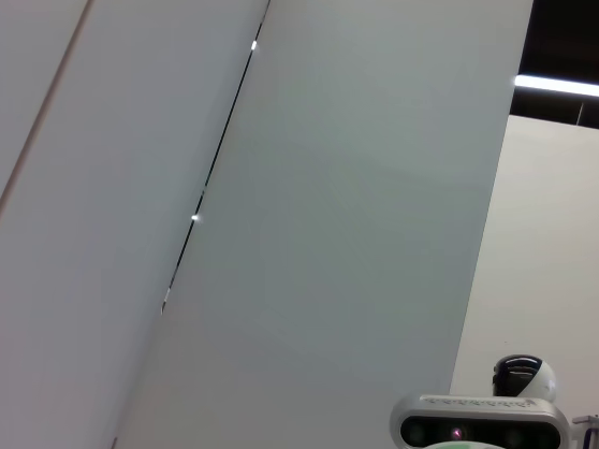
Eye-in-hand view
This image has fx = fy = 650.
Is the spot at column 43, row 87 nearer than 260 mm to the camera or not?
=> Nope.
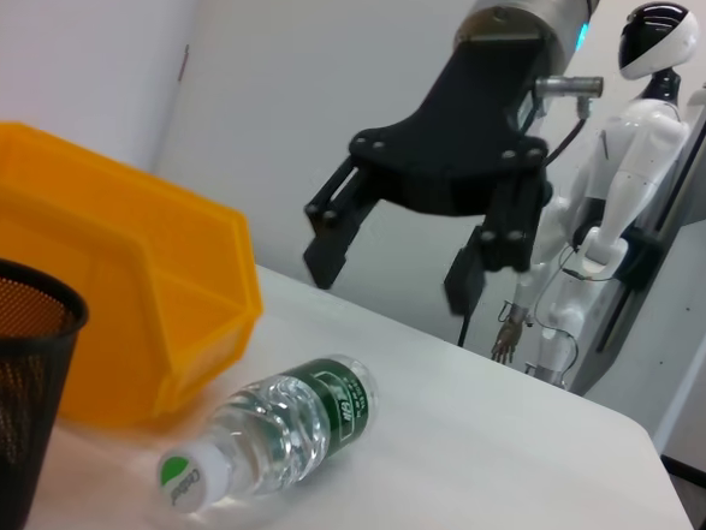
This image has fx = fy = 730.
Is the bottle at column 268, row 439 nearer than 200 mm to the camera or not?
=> Nope.
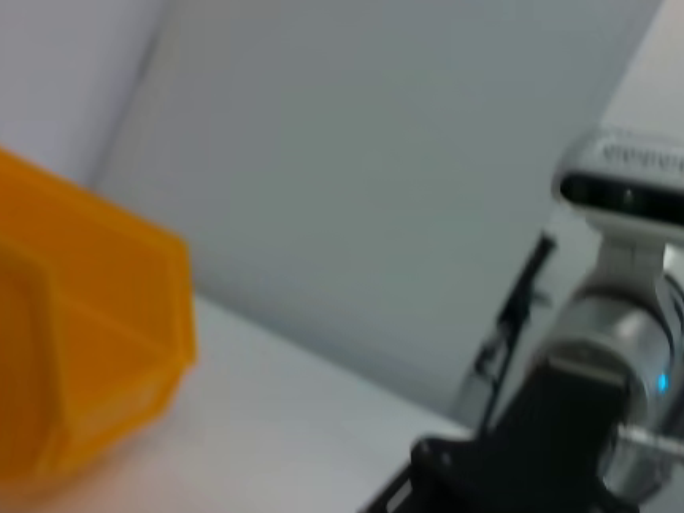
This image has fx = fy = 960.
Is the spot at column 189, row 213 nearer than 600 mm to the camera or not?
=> Nope.
